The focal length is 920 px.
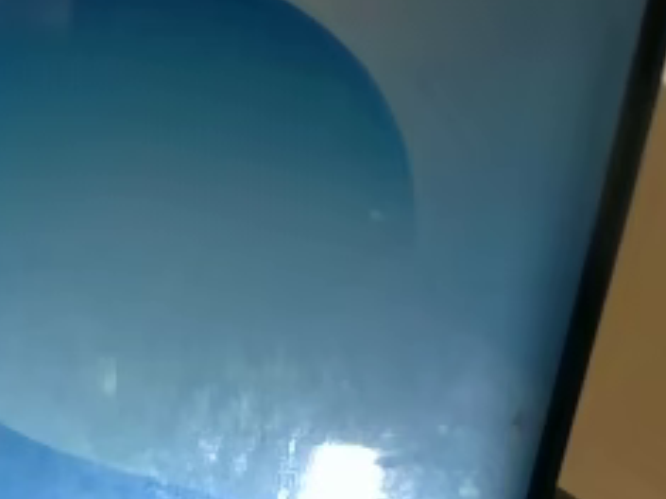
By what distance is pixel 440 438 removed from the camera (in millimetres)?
88

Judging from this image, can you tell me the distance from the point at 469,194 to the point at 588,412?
866 mm

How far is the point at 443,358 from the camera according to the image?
0.085 metres

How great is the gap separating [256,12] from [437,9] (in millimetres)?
14

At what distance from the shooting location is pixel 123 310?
0.260 feet

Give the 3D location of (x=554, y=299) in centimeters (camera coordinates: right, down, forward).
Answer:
(1.8, 0.4, 8.3)

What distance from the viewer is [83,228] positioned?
76 mm

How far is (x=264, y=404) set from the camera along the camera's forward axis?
0.085 m

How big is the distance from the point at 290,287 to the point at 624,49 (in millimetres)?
32

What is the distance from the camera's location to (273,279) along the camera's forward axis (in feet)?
0.262

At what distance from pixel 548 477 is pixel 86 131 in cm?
5.3

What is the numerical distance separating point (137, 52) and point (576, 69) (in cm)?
3.4

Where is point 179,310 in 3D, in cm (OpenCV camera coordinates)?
(-1.4, 0.5, 8.0)

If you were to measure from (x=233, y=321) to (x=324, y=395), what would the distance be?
1.1 cm

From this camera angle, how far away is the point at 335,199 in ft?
0.254

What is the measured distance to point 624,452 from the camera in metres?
0.889

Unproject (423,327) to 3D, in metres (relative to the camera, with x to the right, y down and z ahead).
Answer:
(0.007, 0.007, 0.083)

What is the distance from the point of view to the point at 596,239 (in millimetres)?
81
